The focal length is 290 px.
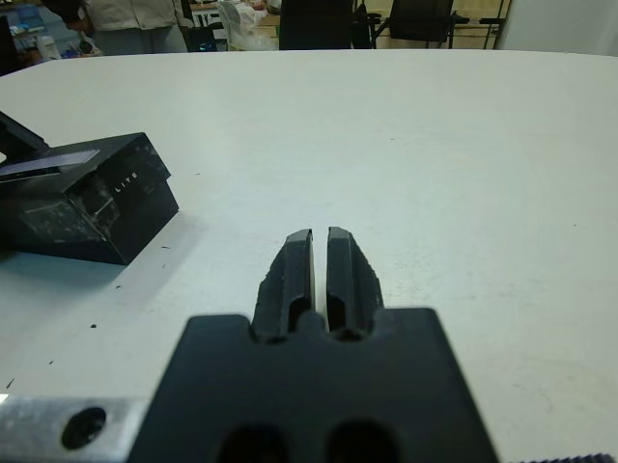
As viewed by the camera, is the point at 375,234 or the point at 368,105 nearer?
the point at 375,234

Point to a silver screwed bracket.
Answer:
(71, 426)

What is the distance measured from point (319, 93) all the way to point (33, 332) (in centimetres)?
34.3

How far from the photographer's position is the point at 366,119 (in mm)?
272

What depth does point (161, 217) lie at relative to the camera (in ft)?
0.512

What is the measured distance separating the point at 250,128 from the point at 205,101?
4.83 inches

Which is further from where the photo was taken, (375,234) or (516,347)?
(375,234)

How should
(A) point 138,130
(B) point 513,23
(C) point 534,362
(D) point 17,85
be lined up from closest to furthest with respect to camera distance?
(C) point 534,362 < (A) point 138,130 < (D) point 17,85 < (B) point 513,23

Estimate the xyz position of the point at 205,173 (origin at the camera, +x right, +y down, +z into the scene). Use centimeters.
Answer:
(-8.1, -5.3, 20.5)

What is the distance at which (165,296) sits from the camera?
0.121 m

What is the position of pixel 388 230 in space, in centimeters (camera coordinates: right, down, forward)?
(3.6, -0.9, 14.7)

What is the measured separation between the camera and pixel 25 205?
12.1 centimetres

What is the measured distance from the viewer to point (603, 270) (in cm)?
12.0

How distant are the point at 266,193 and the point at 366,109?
0.576 feet

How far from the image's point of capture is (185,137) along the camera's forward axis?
0.259 m

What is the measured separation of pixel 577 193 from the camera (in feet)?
0.534

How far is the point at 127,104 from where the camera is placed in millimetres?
354

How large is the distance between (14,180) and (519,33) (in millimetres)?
2451
